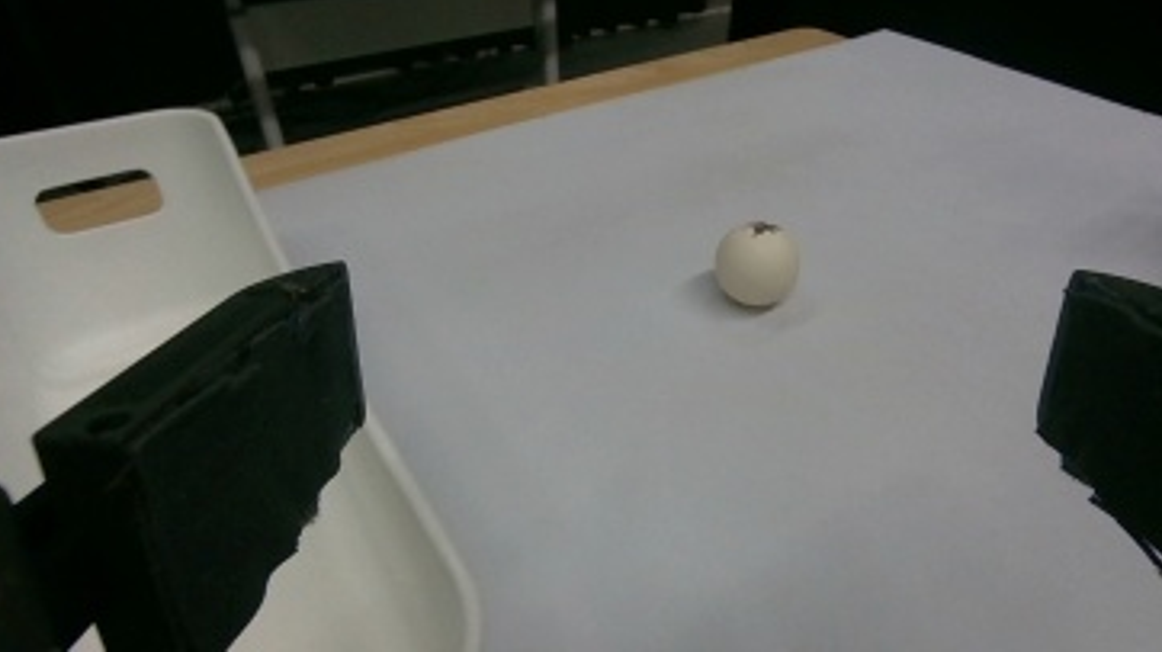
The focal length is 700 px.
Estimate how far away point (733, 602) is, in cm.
21.8
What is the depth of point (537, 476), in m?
0.255
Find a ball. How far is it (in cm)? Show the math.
Position in the image: (759, 264)
Edges: (755, 223), (755, 309)
Apparent size = 309 - 223 = 86 px
True size ~ 4.0 cm
Depth = focal length * true size / apparent size = 700 * 4.0 / 86 = 32.6 cm
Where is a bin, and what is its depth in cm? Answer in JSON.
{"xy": [52, 281], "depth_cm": 27.9}
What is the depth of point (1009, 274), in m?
0.367
